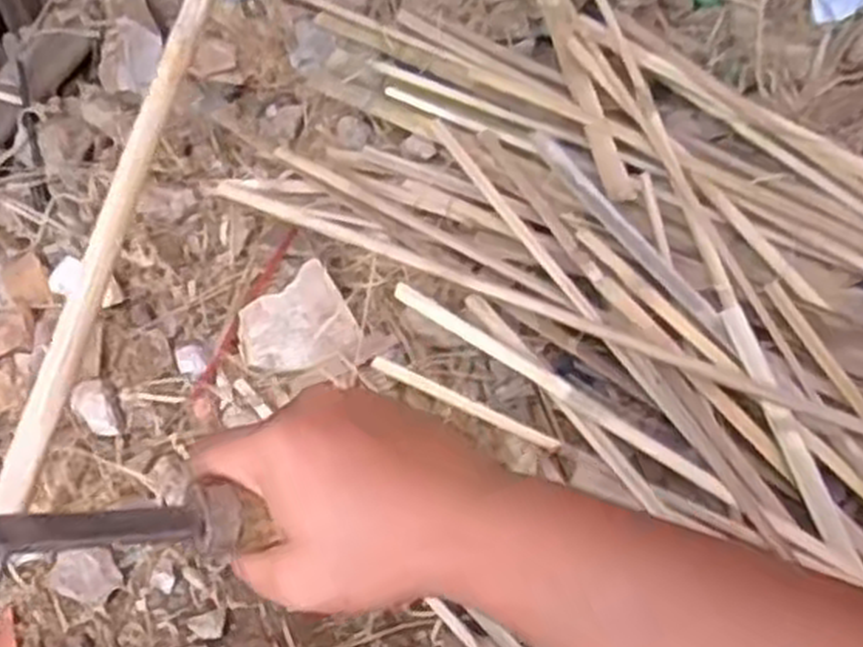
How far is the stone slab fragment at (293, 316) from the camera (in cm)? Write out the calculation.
Edge pixels: (245, 362), (346, 302)
Real size ≈ 11.0 cm
Apparent size = sqrt((346 - 245)^2 + (362 - 302)^2) = 117 px
Focal length ≈ 950 px
Depth = focal length * real size / apparent size = 950 * 11.0 / 117 = 89.3 cm
